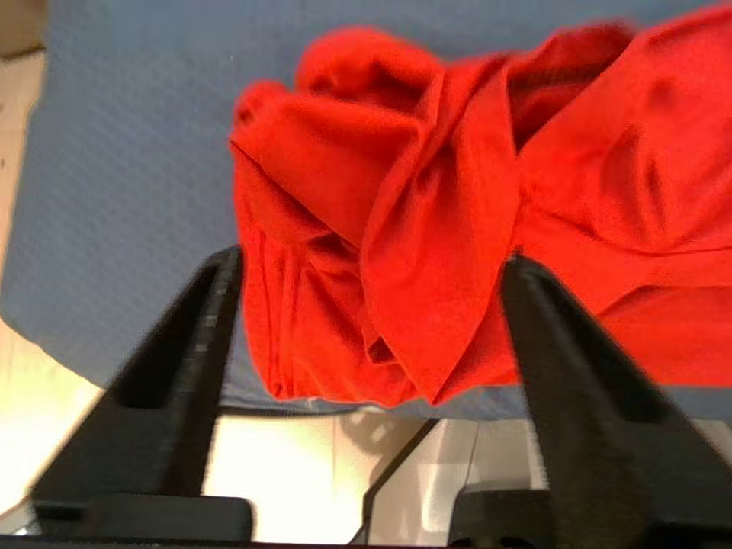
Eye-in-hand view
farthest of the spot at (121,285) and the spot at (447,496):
the spot at (447,496)
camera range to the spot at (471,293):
199 mm
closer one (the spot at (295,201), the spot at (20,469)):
the spot at (295,201)
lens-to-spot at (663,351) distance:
233 mm
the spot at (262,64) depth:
241 mm
